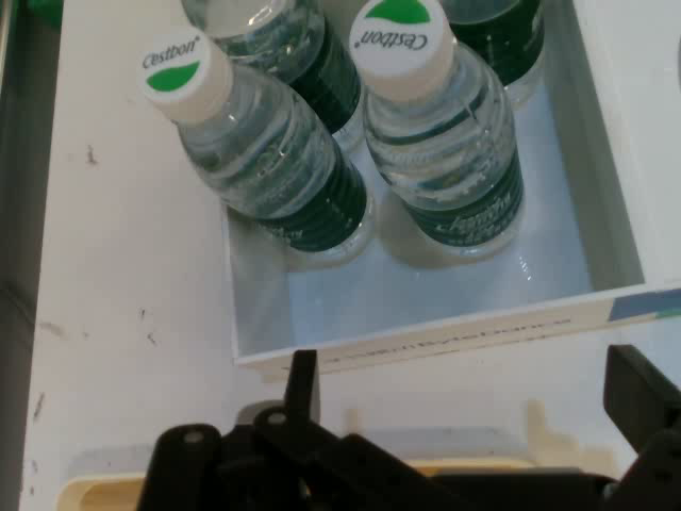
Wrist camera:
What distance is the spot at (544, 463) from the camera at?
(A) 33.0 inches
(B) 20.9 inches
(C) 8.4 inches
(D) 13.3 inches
(D) 13.3 inches
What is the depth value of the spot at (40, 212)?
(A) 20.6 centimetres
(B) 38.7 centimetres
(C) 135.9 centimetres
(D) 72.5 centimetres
(D) 72.5 centimetres
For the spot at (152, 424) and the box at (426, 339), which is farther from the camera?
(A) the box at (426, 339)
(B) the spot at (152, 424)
(B) the spot at (152, 424)
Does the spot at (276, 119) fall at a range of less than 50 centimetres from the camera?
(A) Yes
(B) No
(A) Yes
